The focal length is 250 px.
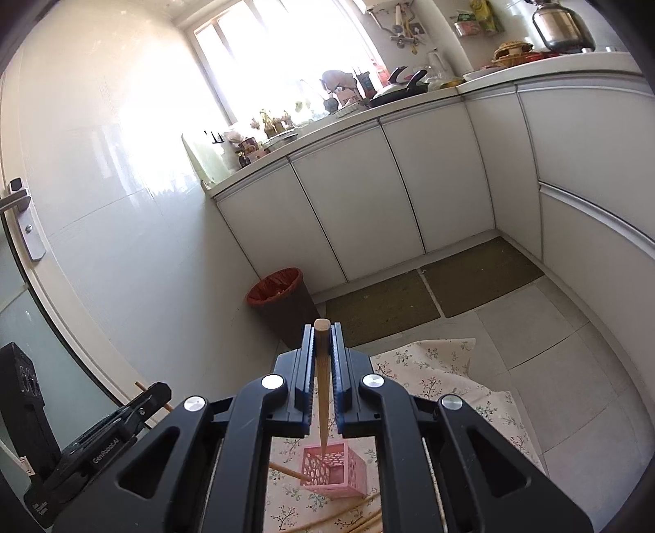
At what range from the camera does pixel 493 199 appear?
3.109 feet

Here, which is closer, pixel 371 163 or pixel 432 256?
pixel 371 163

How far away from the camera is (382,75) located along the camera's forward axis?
3.862ft

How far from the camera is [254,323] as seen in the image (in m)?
1.073

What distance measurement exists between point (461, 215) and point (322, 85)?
96.5 cm

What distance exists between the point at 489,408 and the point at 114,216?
0.997 m

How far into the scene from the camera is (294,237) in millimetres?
1138

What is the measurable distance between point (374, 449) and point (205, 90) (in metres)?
1.987

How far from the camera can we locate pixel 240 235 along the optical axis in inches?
45.15

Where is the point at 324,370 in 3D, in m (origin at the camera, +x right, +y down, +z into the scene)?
(0.001, 0.050, 0.121)

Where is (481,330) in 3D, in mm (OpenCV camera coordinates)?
(551, 206, 735)

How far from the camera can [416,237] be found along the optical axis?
3.622 feet

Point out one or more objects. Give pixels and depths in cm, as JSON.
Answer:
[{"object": "pink perforated holder", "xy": [334, 472], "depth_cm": 31.1}]

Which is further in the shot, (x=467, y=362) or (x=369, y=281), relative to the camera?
(x=369, y=281)

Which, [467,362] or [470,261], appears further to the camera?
[470,261]

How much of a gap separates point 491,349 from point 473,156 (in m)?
0.798

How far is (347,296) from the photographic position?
1.286 meters

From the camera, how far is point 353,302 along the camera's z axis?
1.220 meters
